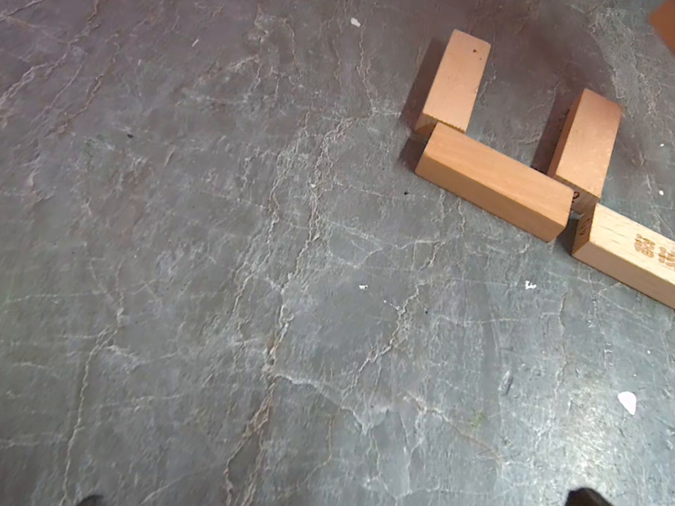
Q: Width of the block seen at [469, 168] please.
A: Around 2.8cm
